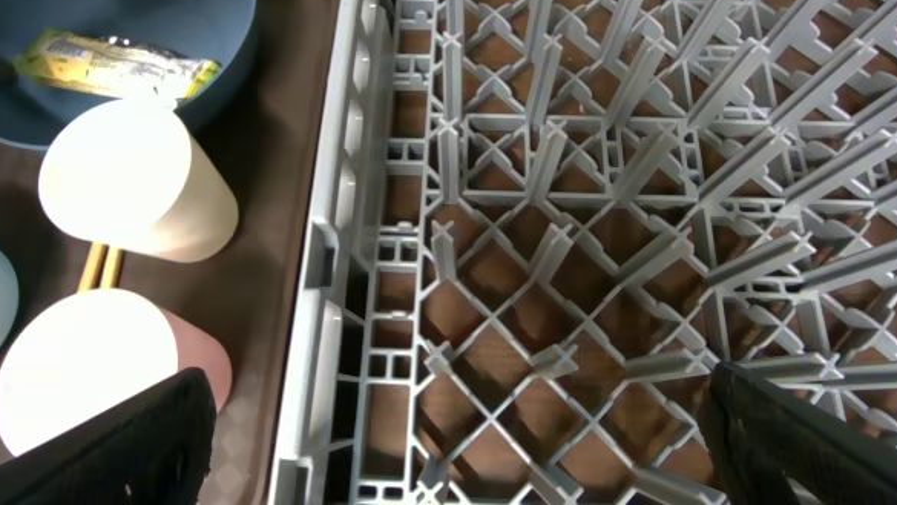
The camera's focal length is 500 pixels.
1. right of the claw: the pink cup at pixel column 92, row 375? (Y/N)
N
2. Is the wrapper at pixel column 117, row 65 higher or lower than the gripper's aim point in the wrist camera, and by what distance? Answer in a sentence.
In the gripper's frame, the wrapper at pixel column 117, row 65 sits relative to its pointing line, up or down, at 3.3 cm up.
3. Determine the axial distance between the fingertips and the pink cup at pixel column 92, row 375. Answer in a sentence.
Along where the gripper points, the separation between its tips and the pink cup at pixel column 92, row 375 is 9.1 cm.
4. How far apart sideways are the gripper tips and the cream cup at pixel column 132, row 183, and in what direction? Answer in a sentence.
Laterally, the cream cup at pixel column 132, row 183 lies away from the gripper tips by 15.5 cm left.
5. gripper pushed 8 cm where it points... still short of the cream cup at pixel column 132, row 183? (Y/N)
Y
6. How far sideways must you move the gripper to be aligned with the wrapper at pixel column 117, row 65? Answer in a sentence.
The left/right displacement of the wrapper at pixel column 117, row 65 relative to the tool tip is 22.0 cm left.
7. How far is the wrapper at pixel column 117, row 65 beyond where the jaws currently end, along the gripper axis? Answer in a sentence.
The wrapper at pixel column 117, row 65 lies ahead of the gripper tips, along the gripper axis, by 26.6 cm.
